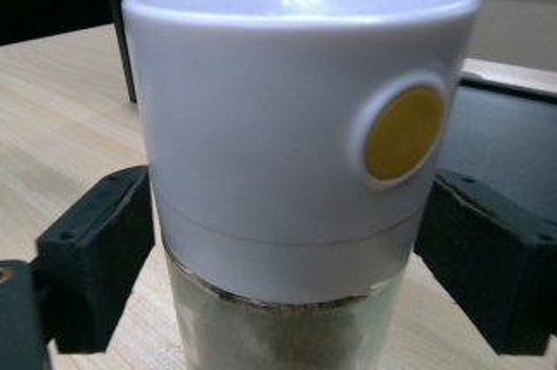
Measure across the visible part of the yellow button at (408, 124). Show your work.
Physical size ≈ 1.5 cm
Edge pixels: (374, 176), (432, 89)
Apparent size = sqrt((432 - 374)^2 + (176 - 89)^2) = 105 px
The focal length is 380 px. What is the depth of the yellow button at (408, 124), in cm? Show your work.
Distance from the camera = focal length * physical size / apparent size = 380 * 1.5 / 105 = 5.4 cm
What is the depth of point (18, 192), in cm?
25.5
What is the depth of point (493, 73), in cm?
44.9
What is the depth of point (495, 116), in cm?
33.2
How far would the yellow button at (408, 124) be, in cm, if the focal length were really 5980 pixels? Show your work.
Distance from the camera = focal length * physical size / apparent size = 5980 * 1.5 / 105 = 85.4 cm
